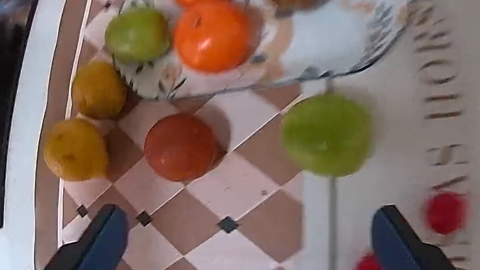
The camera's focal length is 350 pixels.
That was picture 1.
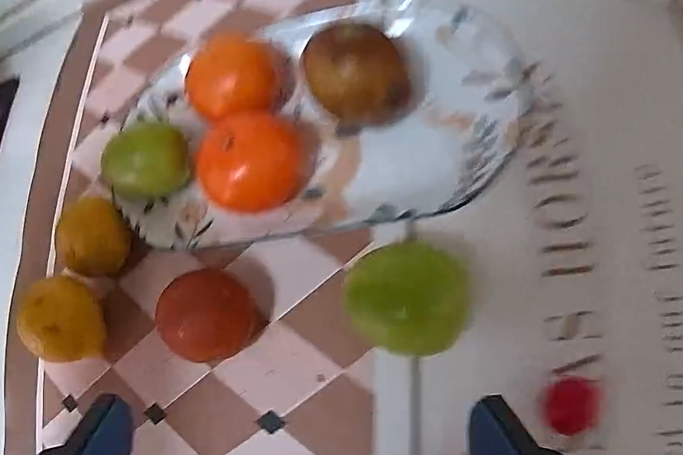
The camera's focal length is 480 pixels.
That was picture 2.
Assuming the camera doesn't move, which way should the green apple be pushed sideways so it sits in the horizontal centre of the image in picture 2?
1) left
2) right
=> 2) right
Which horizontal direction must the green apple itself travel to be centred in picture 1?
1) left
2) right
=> 2) right
